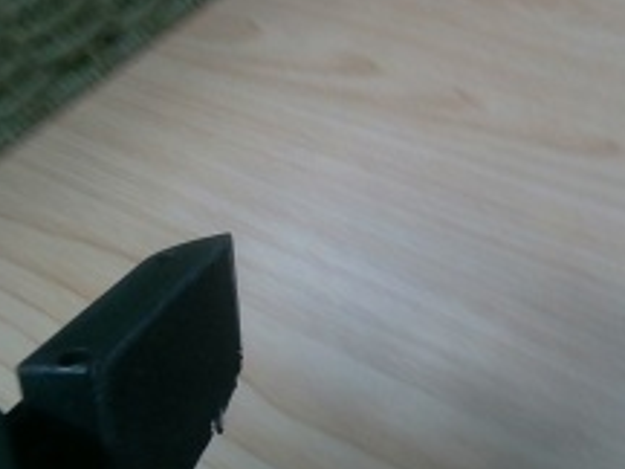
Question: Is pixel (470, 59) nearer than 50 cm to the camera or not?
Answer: yep

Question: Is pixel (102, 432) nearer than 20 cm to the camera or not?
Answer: yep

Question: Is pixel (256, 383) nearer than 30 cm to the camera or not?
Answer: yep

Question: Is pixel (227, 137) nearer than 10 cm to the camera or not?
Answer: nope

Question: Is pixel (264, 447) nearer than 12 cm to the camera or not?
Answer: nope

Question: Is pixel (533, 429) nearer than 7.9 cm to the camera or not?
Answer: nope

